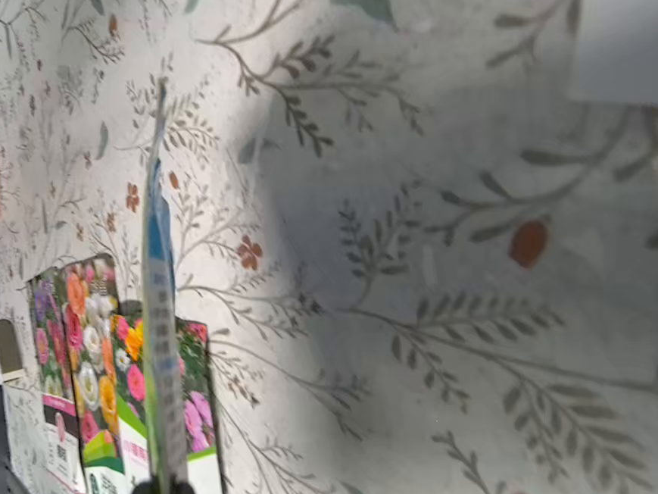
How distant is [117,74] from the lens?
10.71 inches

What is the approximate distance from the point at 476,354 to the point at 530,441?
2.1 cm

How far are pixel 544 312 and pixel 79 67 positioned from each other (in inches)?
11.85

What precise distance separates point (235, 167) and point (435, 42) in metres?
0.09

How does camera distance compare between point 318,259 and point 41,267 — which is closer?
point 318,259

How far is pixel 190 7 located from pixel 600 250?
0.577 feet

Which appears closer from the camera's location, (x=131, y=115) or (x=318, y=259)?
(x=318, y=259)

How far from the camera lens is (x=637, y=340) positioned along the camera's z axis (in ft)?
0.42

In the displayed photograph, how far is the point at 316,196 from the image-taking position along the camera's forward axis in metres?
0.18

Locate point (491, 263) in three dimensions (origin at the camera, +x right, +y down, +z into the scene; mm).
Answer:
(37, 3, 146)

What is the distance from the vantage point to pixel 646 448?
0.13 meters

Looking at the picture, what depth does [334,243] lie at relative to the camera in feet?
0.59

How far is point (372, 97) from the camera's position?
0.16 meters

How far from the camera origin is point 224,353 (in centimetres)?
23.0

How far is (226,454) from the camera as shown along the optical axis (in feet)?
0.78

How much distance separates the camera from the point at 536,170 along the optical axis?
136 mm

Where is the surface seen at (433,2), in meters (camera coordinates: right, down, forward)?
(0.025, -0.060, 0.146)

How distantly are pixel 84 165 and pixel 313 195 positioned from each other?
21.3 cm

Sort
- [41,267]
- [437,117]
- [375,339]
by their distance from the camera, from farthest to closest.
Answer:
[41,267] > [375,339] > [437,117]

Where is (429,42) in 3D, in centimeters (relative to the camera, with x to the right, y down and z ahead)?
(2.5, -5.1, 14.9)

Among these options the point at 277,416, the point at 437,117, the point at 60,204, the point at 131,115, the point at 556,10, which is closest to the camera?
the point at 556,10

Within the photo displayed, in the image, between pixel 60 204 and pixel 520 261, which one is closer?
pixel 520 261

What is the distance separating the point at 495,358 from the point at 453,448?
2.9 centimetres
